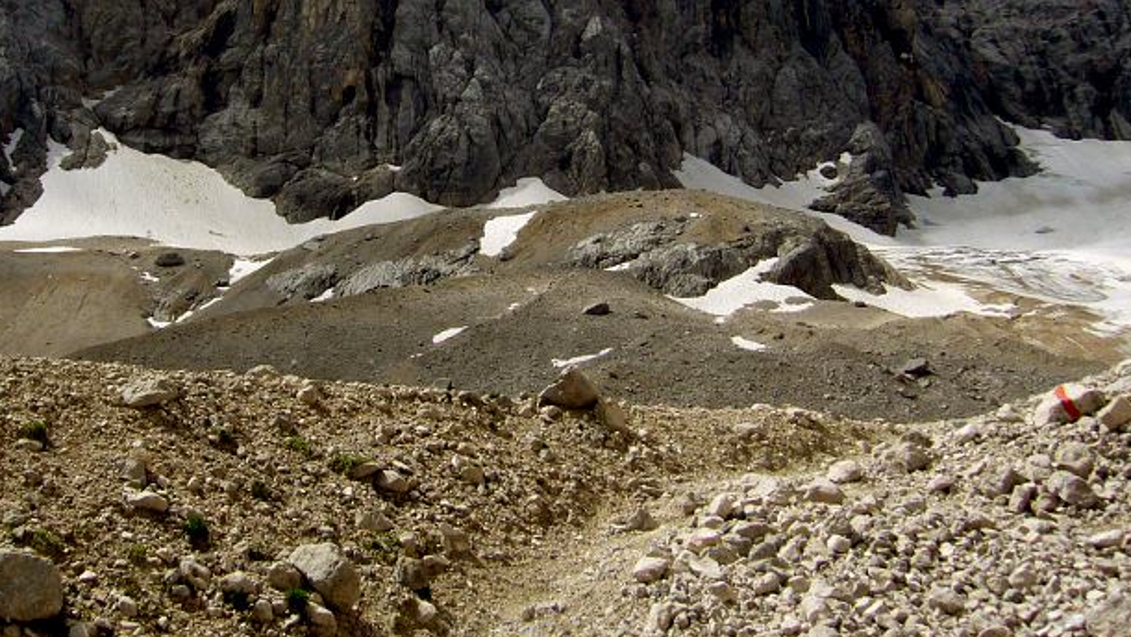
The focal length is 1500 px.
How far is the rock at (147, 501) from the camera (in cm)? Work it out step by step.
Edges: (124, 497), (169, 504)
True size ≈ 27.2 cm
Size in pixels = √((169 - 124)² + (504 - 497)²) = 46 px
Depth = focal length · true size / size in pixels = 1500 · 27.2 / 46 = 887.0 cm
